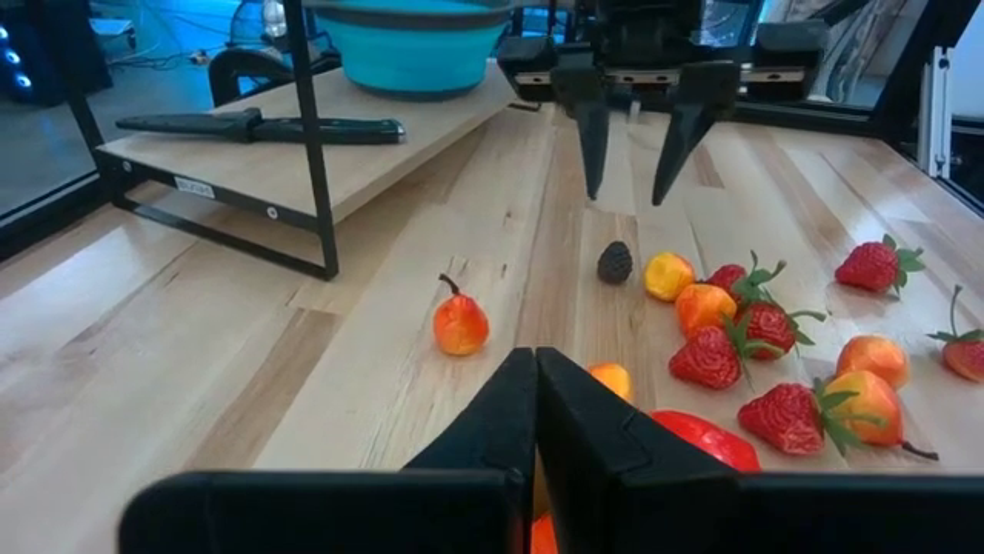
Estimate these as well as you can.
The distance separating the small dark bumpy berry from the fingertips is 23 cm.
